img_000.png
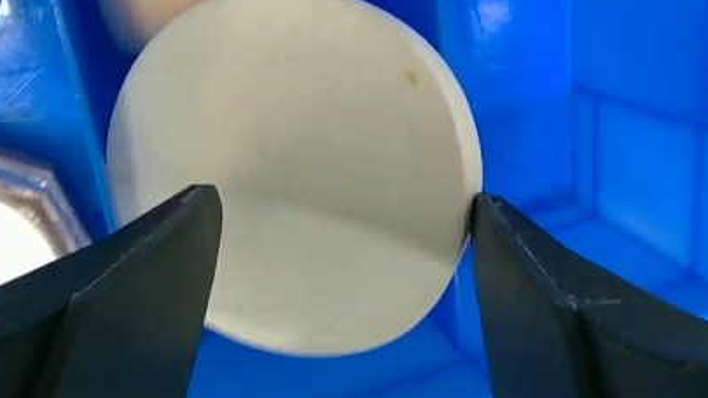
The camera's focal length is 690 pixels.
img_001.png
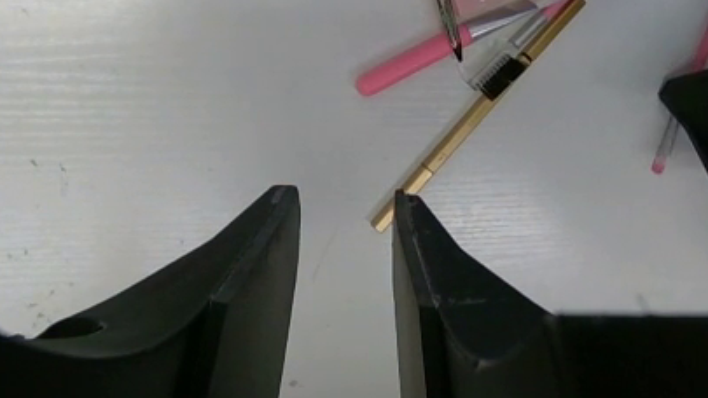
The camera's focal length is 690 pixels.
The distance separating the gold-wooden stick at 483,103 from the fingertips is twenty centimetres.
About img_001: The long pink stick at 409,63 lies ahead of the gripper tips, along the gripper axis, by fifteen centimetres.
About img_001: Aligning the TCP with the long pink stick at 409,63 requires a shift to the right.
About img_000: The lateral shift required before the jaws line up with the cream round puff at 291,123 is one centimetre left.
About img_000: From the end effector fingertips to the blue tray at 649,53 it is twelve centimetres.
